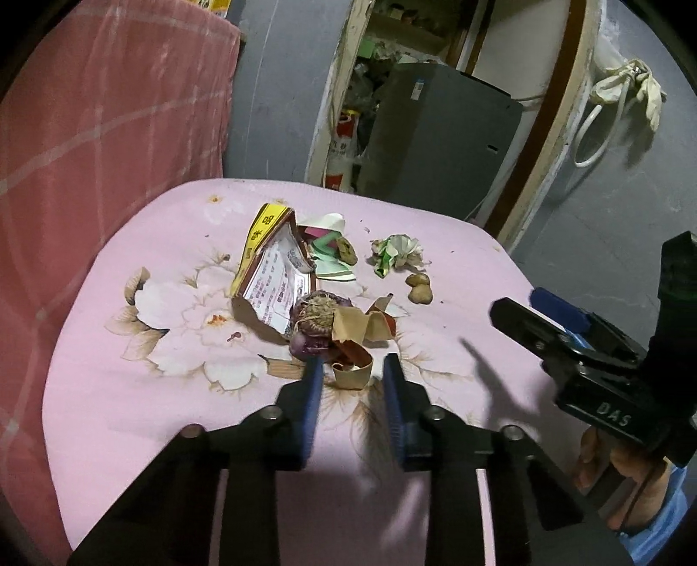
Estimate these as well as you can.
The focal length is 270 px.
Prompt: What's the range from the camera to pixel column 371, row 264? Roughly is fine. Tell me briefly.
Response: Pixel column 371, row 264 appears at a camera distance of 22 cm.

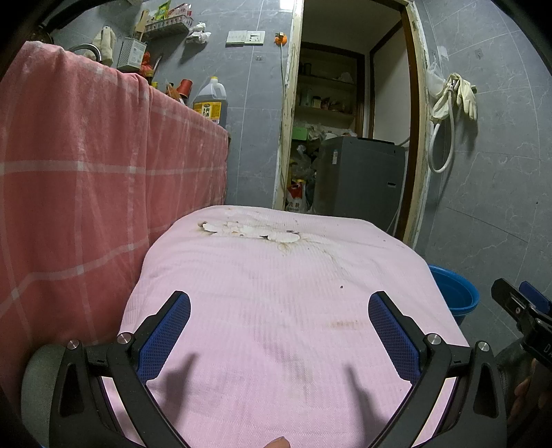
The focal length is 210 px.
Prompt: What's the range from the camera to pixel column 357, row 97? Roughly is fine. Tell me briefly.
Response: Pixel column 357, row 97 appears at a camera distance of 176 cm.

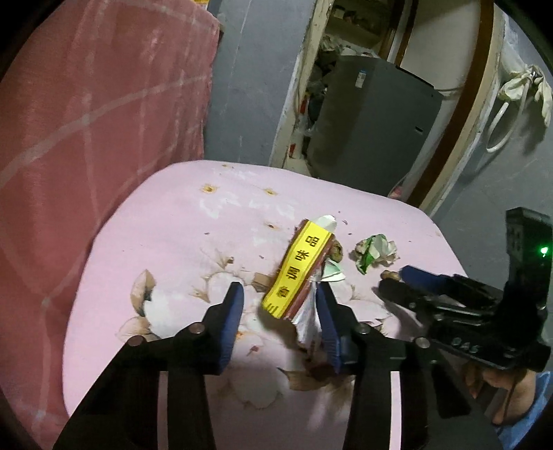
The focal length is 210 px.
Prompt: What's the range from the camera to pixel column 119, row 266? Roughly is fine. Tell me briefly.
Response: Pixel column 119, row 266 appears at a camera distance of 12 cm.

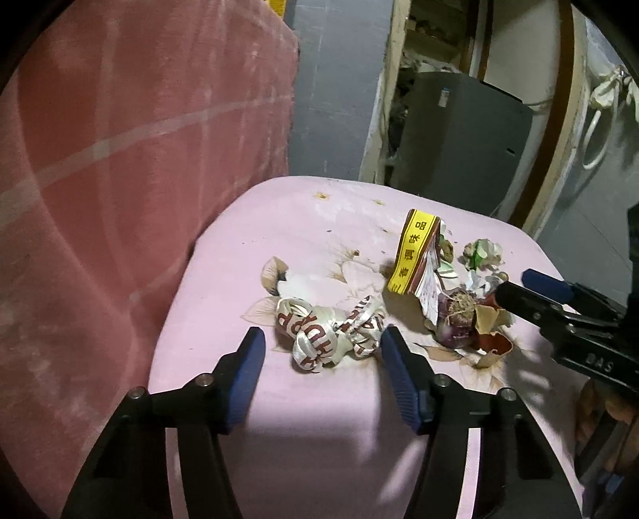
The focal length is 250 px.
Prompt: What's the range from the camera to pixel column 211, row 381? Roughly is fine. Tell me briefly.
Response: Pixel column 211, row 381 appears at a camera distance of 7 cm.

